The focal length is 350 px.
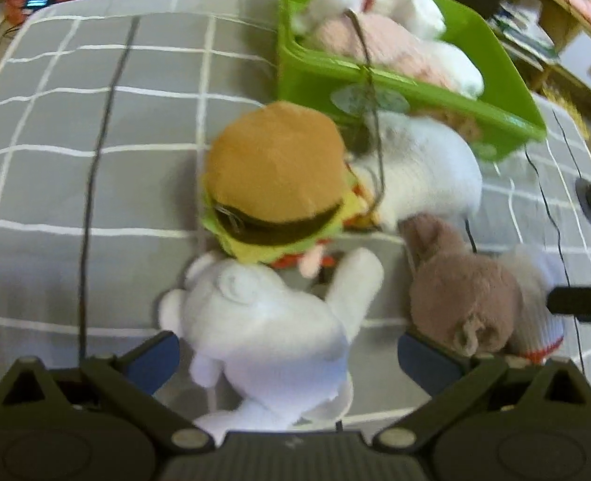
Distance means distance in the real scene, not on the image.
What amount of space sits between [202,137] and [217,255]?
88mm

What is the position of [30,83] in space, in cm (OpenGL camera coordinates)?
(-21.2, 12.9, -20.1)

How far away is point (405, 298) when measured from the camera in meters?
0.216

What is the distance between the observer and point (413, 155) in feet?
0.660

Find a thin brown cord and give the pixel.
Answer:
[379,148]

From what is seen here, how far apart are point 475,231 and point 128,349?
0.257m

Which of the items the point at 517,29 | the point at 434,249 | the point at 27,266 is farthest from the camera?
the point at 517,29

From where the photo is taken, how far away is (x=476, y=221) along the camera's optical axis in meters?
0.259

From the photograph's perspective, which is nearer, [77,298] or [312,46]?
[77,298]

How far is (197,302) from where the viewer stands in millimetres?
151

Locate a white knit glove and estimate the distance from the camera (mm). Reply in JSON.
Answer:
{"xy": [426, 168], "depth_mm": 200}

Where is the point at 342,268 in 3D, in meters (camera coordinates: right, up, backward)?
(0.027, -0.016, -0.198)

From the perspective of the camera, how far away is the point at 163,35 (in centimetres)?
24.9

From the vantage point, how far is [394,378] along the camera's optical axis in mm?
184

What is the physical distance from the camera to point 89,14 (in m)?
0.245

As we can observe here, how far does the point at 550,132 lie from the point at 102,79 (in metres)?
0.521

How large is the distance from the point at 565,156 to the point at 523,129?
22.0 centimetres

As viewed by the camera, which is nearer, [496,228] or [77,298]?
[77,298]

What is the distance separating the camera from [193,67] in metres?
0.243
